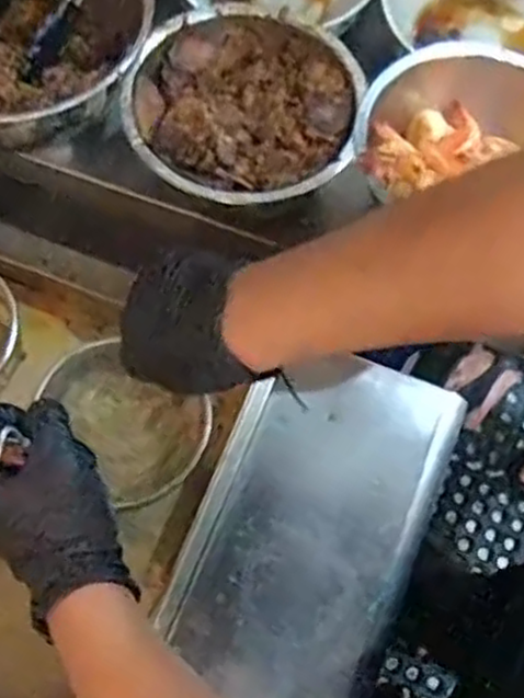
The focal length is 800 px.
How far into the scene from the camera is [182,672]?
0.366 m

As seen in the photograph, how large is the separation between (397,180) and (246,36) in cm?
16.6

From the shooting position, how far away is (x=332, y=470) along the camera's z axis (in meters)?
0.624

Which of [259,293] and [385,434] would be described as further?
[385,434]

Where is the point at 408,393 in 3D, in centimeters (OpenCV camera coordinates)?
(11.5, 3.6, 63.7)

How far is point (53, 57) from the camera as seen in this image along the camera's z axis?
0.643 meters

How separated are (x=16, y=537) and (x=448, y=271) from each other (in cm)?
25.3

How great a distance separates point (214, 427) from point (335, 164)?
211mm

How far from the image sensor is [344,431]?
0.635 m

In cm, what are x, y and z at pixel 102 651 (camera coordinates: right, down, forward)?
(-7.5, 14.3, 36.5)

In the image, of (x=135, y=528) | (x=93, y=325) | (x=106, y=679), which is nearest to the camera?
(x=106, y=679)

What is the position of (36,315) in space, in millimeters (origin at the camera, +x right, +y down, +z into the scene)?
(-180, -27, 645)

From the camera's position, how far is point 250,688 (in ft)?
1.783

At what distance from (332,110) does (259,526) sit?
1.010 ft

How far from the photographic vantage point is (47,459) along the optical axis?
0.419m

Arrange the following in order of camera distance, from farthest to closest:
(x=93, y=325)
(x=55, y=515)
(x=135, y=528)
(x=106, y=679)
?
(x=93, y=325)
(x=135, y=528)
(x=55, y=515)
(x=106, y=679)

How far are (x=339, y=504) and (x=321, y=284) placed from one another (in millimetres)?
289

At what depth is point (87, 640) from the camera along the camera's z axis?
14.58 inches

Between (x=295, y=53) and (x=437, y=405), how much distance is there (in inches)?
11.42

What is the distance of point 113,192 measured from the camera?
64.7cm

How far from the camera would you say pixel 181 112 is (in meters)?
0.588

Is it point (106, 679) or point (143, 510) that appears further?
point (143, 510)

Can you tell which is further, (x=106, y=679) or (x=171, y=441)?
(x=171, y=441)
